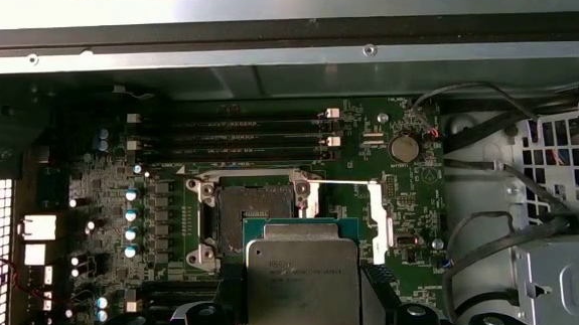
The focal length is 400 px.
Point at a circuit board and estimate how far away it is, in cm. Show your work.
Position in the image: (166, 183)
Opposite edges: (71, 221), (443, 194)
Span in the image = √((443 - 71)² + (221 - 194)²) = 373 px
Real span ≈ 28.3 cm
Depth = focal length · real span / span in the image = 400 · 28.3 / 373 = 30.3 cm
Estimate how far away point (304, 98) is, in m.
0.306
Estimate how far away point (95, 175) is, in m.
0.307
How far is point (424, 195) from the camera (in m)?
0.297
